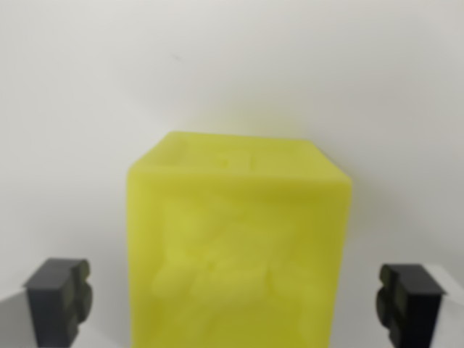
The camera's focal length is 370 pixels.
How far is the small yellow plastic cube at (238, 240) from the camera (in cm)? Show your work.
True size ≈ 5.6 cm
Endpoints: (128, 240), (343, 240)
Size in the image = 343 - 128 = 215 px
Distance from the camera = focal length * true size / size in the image = 370 * 5.6 / 215 = 9.6 cm
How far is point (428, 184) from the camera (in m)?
0.146
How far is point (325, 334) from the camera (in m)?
0.102
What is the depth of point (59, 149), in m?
0.141
